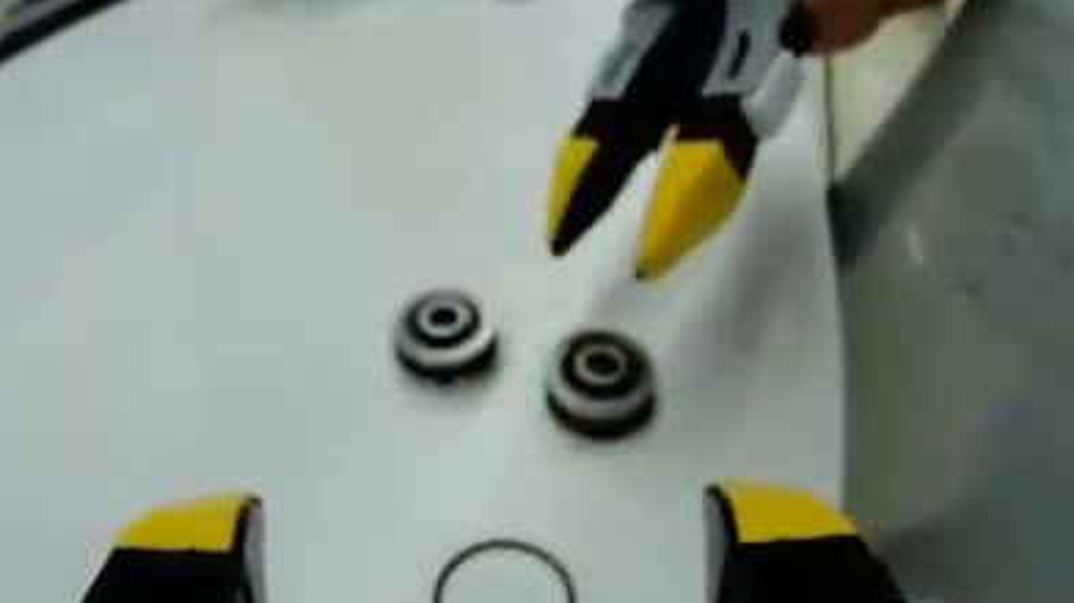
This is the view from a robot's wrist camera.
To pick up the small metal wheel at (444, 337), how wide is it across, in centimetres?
3.9
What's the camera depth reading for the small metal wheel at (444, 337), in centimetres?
22.3
